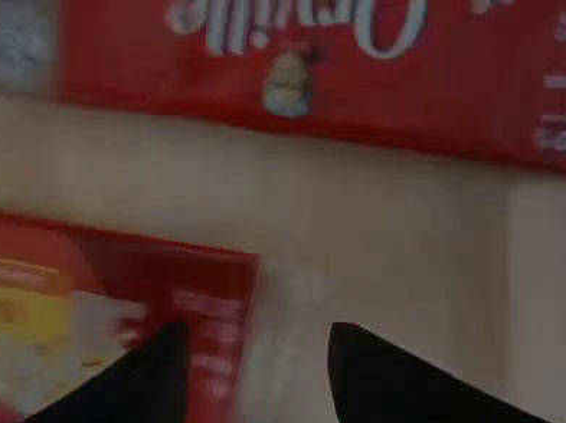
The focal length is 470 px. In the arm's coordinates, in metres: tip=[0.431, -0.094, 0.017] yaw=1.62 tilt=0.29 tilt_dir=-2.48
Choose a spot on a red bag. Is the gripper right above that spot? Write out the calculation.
Red bag: pixel (510, 81)
Going straight down, the gripper lands at: (272, 328)
Error right in the image ≈ 0.053 m
Error up in the image ≈ 0.059 m
Image right, in the arm's axes = (cos(yaw), sin(yaw)) = (cos(1.62), sin(1.62)) = (-0.049, 0.999)
Image up, in the arm's axes = (-sin(yaw), cos(yaw)) = (-0.999, -0.049)
Move = error right · image right + error up · image up = 0.053 · (-0.049, 0.999) + 0.059 · (-0.999, -0.049) = (-0.062, 0.050) m
Goal = tip + move = (0.431, -0.094) + (-0.062, 0.050) = (0.369, -0.044) m
Length of the move = √((-0.062)² + 0.050²) = 0.080 m
Lined up (within 0.02 m)? 0.080 ≥ 0.02, so no
